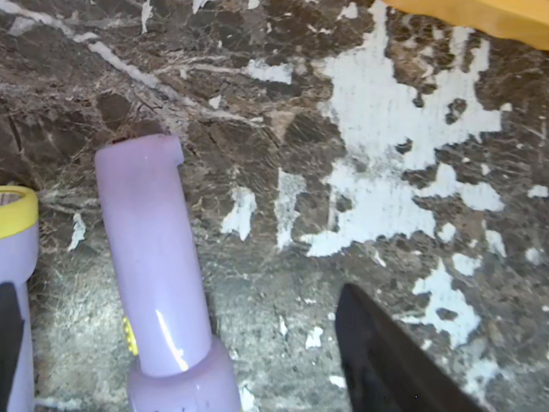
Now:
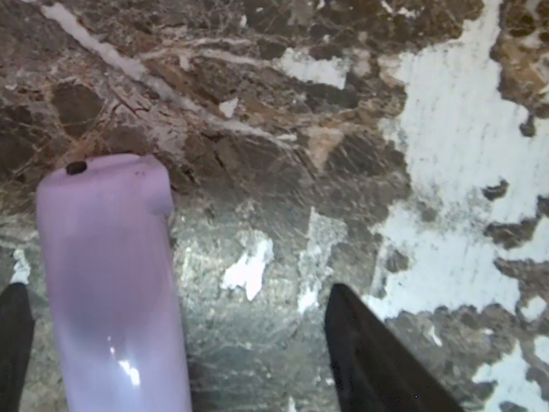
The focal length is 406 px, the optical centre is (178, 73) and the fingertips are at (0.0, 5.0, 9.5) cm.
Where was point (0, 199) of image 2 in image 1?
[63, 177]
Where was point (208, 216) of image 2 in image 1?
[208, 179]
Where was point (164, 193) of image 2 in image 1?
[179, 153]
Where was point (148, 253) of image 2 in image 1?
[172, 196]
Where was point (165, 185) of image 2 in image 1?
[179, 148]
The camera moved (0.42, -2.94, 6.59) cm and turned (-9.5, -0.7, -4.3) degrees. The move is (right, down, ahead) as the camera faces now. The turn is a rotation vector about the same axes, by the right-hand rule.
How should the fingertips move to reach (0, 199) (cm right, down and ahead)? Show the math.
In image 1: (63, 177)
Lens distortion: small
With the camera's turn undone = (63, 177) rotated by (9.5, 0.7, 4.3) degrees = (67, 99)
Parallax in y = 99 - 199 = -100 px
Pixels from centre = 99 - 73 = 26 px
Depth = (focal length × move down - pixels from centre × move ahead) / parallax = (406 × (-2.94) - 26 × 6.59) / (-100) = (-1193.64 - 171.34) / (-100) = -1364.98 / (-100) = 13.6 cm
Right of the camera ≈ -6.0 cm
Down from the camera ≈ 4.0 cm
Offset = (right, down, depth) - fingertips = (-6.0, 4.0, 13.6) - (0.0, 5.0, 9.5) = (-6.0, -1.0, 4.1) cm
Between the fingers? no
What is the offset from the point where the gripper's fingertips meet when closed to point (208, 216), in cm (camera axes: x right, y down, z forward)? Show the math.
In image 1: (208, 179)
Lens distortion: small
With the camera's turn undone = (208, 179) rotated by (9.5, 0.7, 4.3) degrees = (207, 112)
Parallax in y = 112 - 216 = -104 px
Pixels from centre = 112 - 73 = 39 px
Depth = (focal length × move down - pixels from centre × move ahead) / parallax = (406 × (-2.94) - 39 × 6.59) / (-104) = (-1193.64 - 257.01) / (-104) = -1450.65 / (-104) = 13.9 cm
Right of the camera ≈ 1.0 cm
Down from the camera ≈ 4.6 cm
Offset = (right, down, depth) - fingertips = (1.0, 4.6, 13.9) - (0.0, 5.0, 9.5) = (1.0, -0.4, 4.4) cm
Between the fingers? no
